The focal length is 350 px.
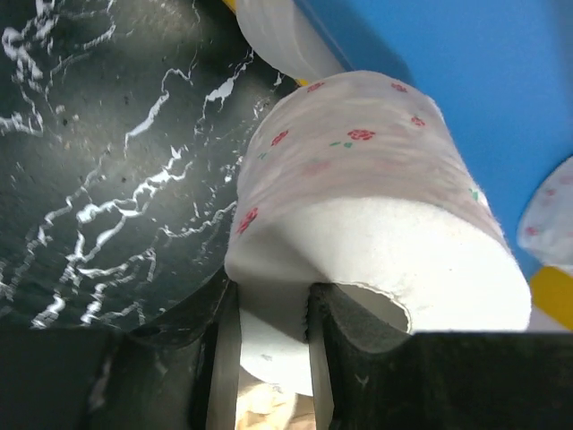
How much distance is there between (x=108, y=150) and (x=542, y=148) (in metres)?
0.363

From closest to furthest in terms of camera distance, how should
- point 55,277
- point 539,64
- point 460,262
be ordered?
point 460,262, point 539,64, point 55,277

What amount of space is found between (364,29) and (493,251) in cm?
13.3

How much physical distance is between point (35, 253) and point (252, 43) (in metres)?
0.264

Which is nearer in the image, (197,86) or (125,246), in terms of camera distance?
(197,86)

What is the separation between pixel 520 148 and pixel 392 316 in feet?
0.881

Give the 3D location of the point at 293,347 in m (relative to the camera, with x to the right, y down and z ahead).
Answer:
(0.005, 0.048, 0.131)

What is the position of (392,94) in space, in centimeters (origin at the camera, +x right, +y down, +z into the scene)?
(4.7, -5.1, 14.6)

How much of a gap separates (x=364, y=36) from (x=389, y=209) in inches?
4.94

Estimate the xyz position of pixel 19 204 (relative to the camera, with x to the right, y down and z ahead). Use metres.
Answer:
(-0.216, -0.010, 0.287)

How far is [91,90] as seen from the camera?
0.267 m

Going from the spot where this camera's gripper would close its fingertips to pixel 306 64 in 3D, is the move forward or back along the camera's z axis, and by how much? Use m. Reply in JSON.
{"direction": "forward", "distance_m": 0.053}

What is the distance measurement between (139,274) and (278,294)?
29.2 cm

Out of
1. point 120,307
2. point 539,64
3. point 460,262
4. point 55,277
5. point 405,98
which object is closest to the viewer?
point 460,262

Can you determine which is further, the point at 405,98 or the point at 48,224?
the point at 48,224

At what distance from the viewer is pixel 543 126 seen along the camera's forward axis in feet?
0.904

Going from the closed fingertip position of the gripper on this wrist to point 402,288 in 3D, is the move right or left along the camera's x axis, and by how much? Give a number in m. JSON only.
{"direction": "right", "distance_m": 0.040}

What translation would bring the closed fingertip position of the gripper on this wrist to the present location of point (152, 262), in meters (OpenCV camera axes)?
(-0.131, 0.028, 0.216)

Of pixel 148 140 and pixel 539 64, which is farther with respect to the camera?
pixel 148 140

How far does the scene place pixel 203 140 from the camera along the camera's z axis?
1.056 feet

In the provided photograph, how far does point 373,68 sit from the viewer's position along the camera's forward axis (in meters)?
0.190

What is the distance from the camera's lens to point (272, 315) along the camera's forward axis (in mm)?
122

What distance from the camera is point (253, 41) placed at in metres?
0.265

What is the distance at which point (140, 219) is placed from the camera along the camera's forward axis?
335 mm

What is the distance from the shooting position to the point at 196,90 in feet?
0.977

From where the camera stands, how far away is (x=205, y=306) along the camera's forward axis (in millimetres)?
92

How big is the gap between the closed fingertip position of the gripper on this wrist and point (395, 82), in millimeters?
96
